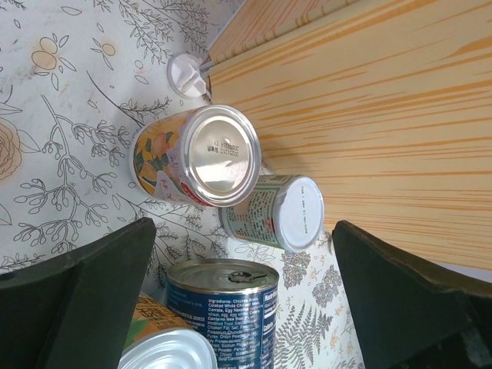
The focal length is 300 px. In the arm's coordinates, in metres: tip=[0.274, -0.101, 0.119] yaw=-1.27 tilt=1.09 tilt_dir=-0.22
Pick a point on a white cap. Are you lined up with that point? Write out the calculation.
White cap: at (187, 82)
Where the gripper would land if lowered vertically: (141, 212)
Gap right in the image ≈ 0.030 m
Gap up in the image ≈ 0.104 m
Image right, in the arm's axes = (cos(yaw), sin(yaw)) = (cos(-1.27), sin(-1.27)) = (0.296, -0.955)
Image up, in the arm's axes = (-sin(yaw), cos(yaw)) = (0.955, 0.296)
Move = gap right × image right + gap up × image up = 0.030 × (0.296, -0.955) + 0.104 × (0.955, 0.296) = (0.108, 0.002) m
Goal = tip + move = (0.274, -0.101) + (0.108, 0.002) = (0.382, -0.099) m
Length of the move = √(0.108² + 0.002²) = 0.108 m
Lined up (within 0.02 m)? 0.108 ≥ 0.02, so no
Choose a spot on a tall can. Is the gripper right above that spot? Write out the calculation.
Tall can: at (280, 215)
Where the gripper would land if lowered vertically: (141, 212)
Gap right in the image ≈ 0.078 m
Gap up in the image ≈ -0.002 m
Image right, in the arm's axes = (cos(yaw), sin(yaw)) = (cos(-1.27), sin(-1.27)) = (0.296, -0.955)
Image up, in the arm's axes = (-sin(yaw), cos(yaw)) = (0.955, 0.296)
Move = gap right × image right + gap up × image up = 0.078 × (0.296, -0.955) + (-0.002) × (0.955, 0.296) = (0.021, -0.075) m
Goal = tip + move = (0.274, -0.101) + (0.021, -0.075) = (0.295, -0.176) m
Length of the move = √(0.021² + (-0.075)²) = 0.078 m
Lined up (within 0.02 m)? 0.078 ≥ 0.02, so no
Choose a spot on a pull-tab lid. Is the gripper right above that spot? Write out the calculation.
Pull-tab lid: at (205, 276)
Where the gripper would land if lowered vertically: (141, 212)
Gap right in the image ≈ 0.029 m
Gap up in the image ≈ -0.046 m
Image right, in the arm's axes = (cos(yaw), sin(yaw)) = (cos(-1.27), sin(-1.27)) = (0.296, -0.955)
Image up, in the arm's axes = (-sin(yaw), cos(yaw)) = (0.955, 0.296)
Move = gap right × image right + gap up × image up = 0.029 × (0.296, -0.955) + (-0.046) × (0.955, 0.296) = (-0.035, -0.041) m
Goal = tip + move = (0.274, -0.101) + (-0.035, -0.041) = (0.239, -0.142) m
Length of the move = √((-0.035)² + (-0.041)²) = 0.054 m
Lined up (within 0.02 m)? 0.054 ≥ 0.02, so no
